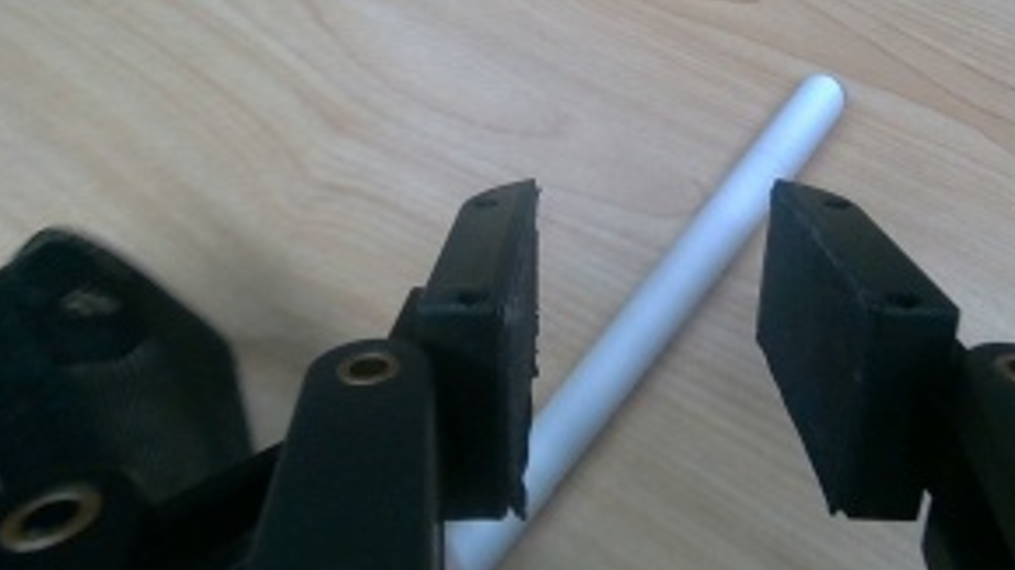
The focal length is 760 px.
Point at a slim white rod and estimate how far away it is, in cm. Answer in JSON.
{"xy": [712, 222], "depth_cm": 17.5}
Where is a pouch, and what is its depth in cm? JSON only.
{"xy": [64, 354], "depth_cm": 11.5}
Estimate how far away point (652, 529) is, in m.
0.159
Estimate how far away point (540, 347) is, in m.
0.177
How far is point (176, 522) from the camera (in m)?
0.061
